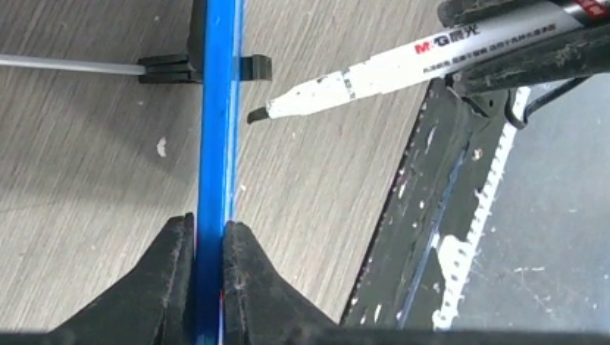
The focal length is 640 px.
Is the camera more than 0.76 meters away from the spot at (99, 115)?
No.

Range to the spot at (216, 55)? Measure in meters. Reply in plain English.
The spot at (216, 55) appears at a camera distance of 0.127 meters.

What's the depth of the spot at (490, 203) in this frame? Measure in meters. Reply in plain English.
The range from the camera to the spot at (490, 203) is 0.573 meters.

